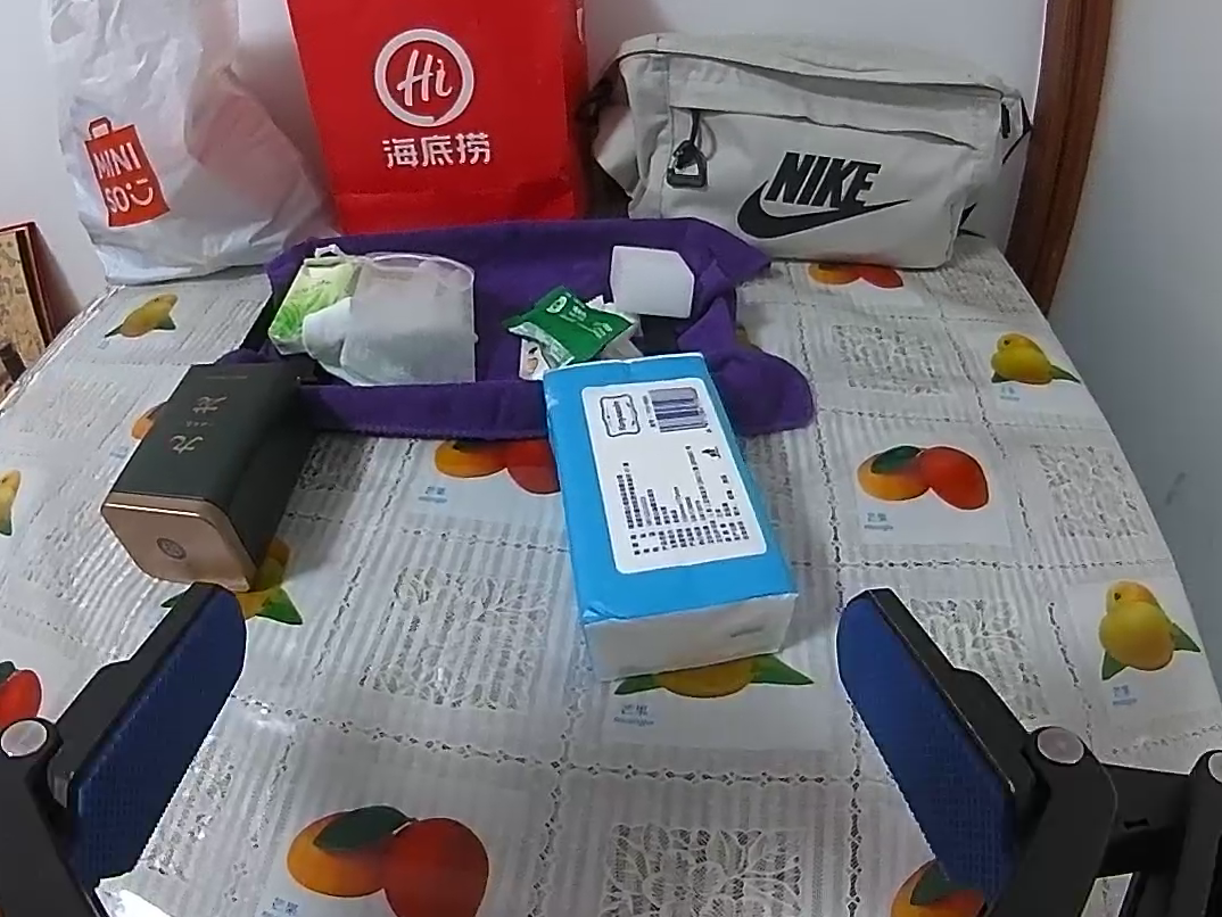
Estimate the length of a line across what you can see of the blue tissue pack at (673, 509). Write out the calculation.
Physical size ~ 8.8 cm
Opposite edges: (565, 528), (761, 495)
Size in pixels = sqrt((761 - 565)**2 + (528 - 495)**2) = 199 px
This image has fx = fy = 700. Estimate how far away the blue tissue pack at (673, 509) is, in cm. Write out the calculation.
Depth = focal length * physical size / size in pixels = 700 * 8.8 / 199 = 31.0 cm
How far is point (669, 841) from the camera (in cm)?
23.3
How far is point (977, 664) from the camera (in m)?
0.271
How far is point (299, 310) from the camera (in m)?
0.463
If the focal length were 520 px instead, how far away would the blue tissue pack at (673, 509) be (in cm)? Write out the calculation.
Depth = focal length * physical size / size in pixels = 520 * 8.8 / 199 = 23.0 cm
